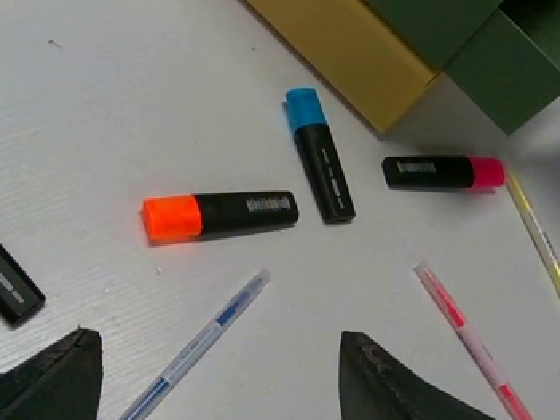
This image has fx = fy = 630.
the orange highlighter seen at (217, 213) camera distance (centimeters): 39.7
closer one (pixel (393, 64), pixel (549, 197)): pixel (393, 64)
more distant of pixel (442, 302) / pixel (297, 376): pixel (442, 302)
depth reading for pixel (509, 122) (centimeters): 43.6
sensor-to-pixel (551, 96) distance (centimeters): 41.0
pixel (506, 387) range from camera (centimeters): 43.3
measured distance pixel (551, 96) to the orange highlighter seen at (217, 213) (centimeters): 22.1
